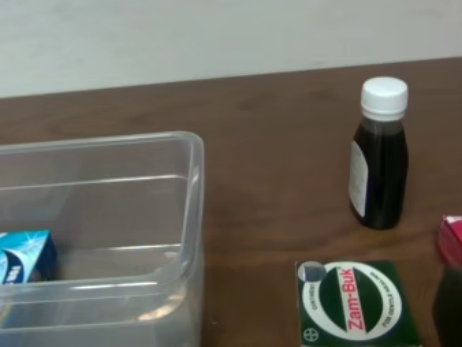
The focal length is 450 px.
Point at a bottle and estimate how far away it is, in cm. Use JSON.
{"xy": [377, 163], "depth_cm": 31.0}
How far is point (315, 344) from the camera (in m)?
0.24
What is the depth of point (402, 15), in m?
0.56
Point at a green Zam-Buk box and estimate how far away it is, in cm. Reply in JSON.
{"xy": [360, 338], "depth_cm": 23.7}
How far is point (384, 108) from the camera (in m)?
0.29
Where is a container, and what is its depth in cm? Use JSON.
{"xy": [99, 327], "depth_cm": 20.4}
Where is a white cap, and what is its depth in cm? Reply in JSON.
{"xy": [384, 89], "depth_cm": 28.9}
